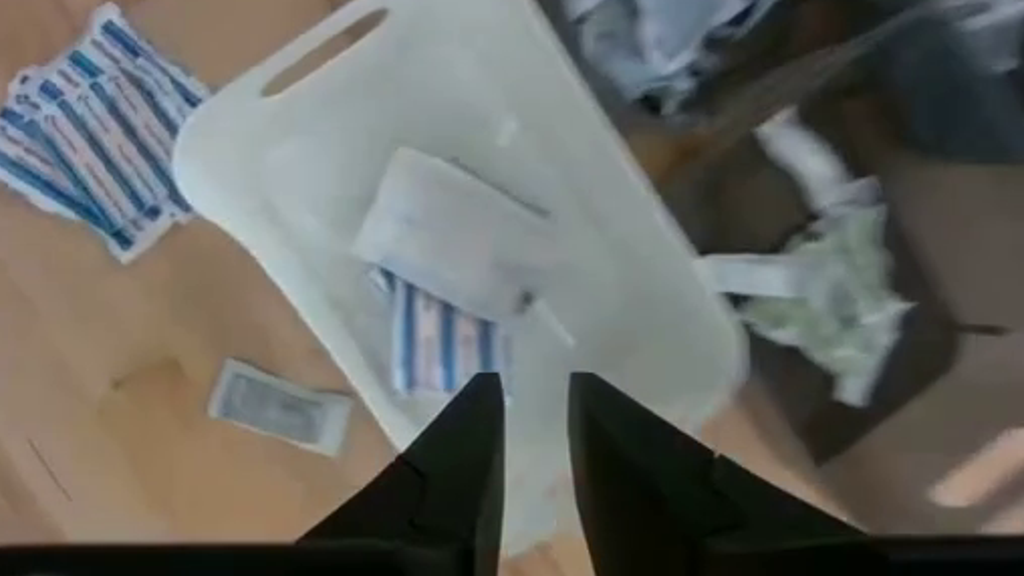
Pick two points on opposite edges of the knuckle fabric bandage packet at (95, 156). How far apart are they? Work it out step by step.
True size ≈ 8.5 cm
Endpoints: (55, 212), (166, 59)
Apparent size = sqrt((166 - 55)^2 + (212 - 59)^2) = 189 px
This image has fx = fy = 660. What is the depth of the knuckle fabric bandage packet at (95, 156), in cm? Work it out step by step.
Distance from the camera = focal length * true size / apparent size = 660 * 8.5 / 189 = 29.7 cm
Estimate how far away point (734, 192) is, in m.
0.327
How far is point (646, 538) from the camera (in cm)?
7.5
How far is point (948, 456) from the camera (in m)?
0.310
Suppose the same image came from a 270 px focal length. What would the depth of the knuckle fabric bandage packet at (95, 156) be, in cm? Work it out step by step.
Distance from the camera = focal length * true size / apparent size = 270 * 8.5 / 189 = 12.1 cm
